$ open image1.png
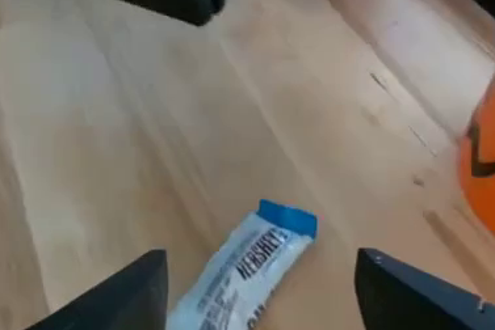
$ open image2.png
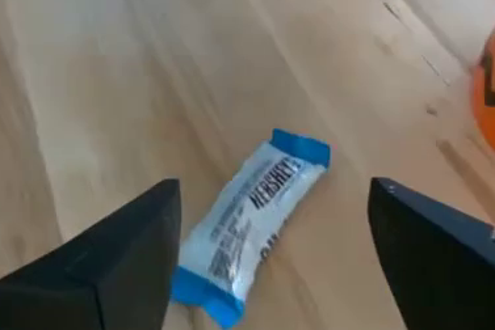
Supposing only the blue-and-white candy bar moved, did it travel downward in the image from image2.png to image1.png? yes
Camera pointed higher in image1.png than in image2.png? yes
